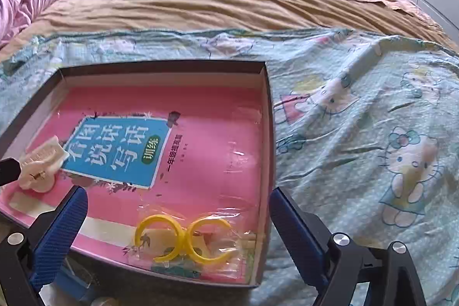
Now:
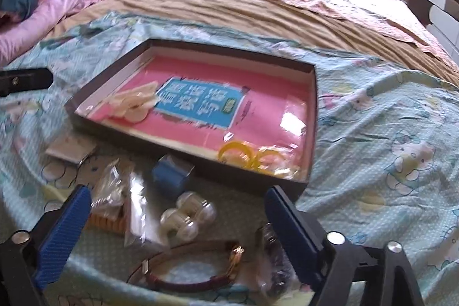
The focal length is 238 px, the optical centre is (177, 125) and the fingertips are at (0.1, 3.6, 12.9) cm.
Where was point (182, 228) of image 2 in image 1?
out of view
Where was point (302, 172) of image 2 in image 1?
[258, 242]
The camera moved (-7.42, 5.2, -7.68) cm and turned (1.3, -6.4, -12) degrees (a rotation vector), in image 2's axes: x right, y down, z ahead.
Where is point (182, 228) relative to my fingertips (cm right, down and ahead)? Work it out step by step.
In image 1: out of view, so can't triangulate
Estimated depth ≈ 17.9 cm
Right of the camera ≈ 0.4 cm
Down from the camera ≈ 8.3 cm
From the fingertips = (right, down, depth) - fingertips = (0.4, 8.3, 17.9) - (0.1, 3.6, 12.9) = (0.3, 4.7, 5.0) cm
Between the fingers? no
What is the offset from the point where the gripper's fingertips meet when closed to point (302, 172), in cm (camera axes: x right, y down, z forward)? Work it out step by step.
In image 1: (258, 242)
Lens distortion: too large to triangulate
Estimated depth ≈ 20.6 cm
Right of the camera ≈ 12.2 cm
Down from the camera ≈ 4.6 cm
From the fingertips = (right, down, depth) - fingertips = (12.2, 4.6, 20.6) - (0.1, 3.6, 12.9) = (12.1, 1.0, 7.7) cm
Between the fingers? no
